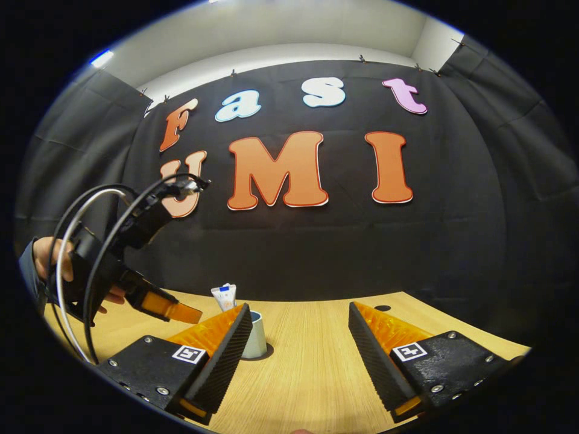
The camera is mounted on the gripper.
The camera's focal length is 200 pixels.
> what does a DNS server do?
It translates domain names into IP addresses so computers can find each other on a network.
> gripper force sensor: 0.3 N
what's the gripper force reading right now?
The gripper force sensor reads 0.3 N.
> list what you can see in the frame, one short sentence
I can see two black and orange gripper jaws, a second handheld gripper with cables, a person's hand, a pale cup-like container with a white item by it, a table, and large letters on a black curtain.
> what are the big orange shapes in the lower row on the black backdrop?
Letters spelling UMI
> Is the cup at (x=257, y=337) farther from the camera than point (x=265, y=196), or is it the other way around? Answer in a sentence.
Point (x=265, y=196) lies farther out.
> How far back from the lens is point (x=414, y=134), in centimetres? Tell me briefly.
Around 56.0 centimeters.
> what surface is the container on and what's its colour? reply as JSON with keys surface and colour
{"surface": "table", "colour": "light wood"}
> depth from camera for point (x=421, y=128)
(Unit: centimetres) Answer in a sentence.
Its depth is about 55.3 centimeters.
